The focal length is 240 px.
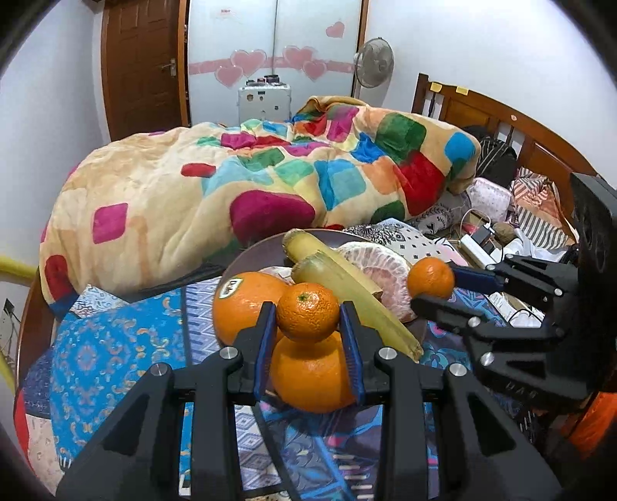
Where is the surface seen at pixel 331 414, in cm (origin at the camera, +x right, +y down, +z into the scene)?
(1.6, 12.5, 14.5)

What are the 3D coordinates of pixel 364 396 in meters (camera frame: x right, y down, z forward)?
(0.017, 0.047, 0.063)

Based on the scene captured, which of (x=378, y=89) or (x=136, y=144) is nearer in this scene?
(x=136, y=144)

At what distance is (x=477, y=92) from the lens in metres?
0.86

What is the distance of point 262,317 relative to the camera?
0.337 ft

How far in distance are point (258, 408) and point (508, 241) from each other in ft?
2.87

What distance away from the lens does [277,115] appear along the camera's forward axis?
1.43 metres

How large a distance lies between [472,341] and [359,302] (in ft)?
0.26

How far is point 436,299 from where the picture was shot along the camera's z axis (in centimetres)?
13.2

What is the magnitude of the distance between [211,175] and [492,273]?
0.53 m

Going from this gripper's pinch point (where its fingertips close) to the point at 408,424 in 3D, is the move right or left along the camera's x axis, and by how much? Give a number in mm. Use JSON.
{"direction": "right", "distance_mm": 26}

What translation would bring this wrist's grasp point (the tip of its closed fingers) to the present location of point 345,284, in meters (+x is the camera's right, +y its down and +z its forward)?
(0.025, -0.010, 0.032)

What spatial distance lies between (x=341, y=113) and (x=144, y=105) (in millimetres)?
2149

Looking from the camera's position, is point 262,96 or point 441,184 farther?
point 262,96

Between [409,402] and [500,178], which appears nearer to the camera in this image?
[409,402]

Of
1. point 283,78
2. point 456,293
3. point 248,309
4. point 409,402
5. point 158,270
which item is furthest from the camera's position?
point 283,78

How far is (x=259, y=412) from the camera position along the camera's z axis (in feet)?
0.47

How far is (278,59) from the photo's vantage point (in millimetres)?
1440

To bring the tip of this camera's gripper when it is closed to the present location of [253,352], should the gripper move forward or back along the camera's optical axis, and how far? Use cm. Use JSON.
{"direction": "back", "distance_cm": 5.1}

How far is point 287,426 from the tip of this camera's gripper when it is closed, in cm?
9.7

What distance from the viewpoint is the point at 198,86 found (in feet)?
4.47

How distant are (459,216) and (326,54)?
182.1 cm

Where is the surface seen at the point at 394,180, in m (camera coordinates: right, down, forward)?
(0.204, -0.164, 0.531)

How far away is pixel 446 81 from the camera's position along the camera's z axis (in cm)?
103.0

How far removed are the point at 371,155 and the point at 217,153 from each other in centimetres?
44.0

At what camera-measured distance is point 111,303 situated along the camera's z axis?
0.27 m

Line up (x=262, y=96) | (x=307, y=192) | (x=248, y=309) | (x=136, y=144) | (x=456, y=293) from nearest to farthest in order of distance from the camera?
(x=248, y=309) < (x=456, y=293) < (x=307, y=192) < (x=136, y=144) < (x=262, y=96)
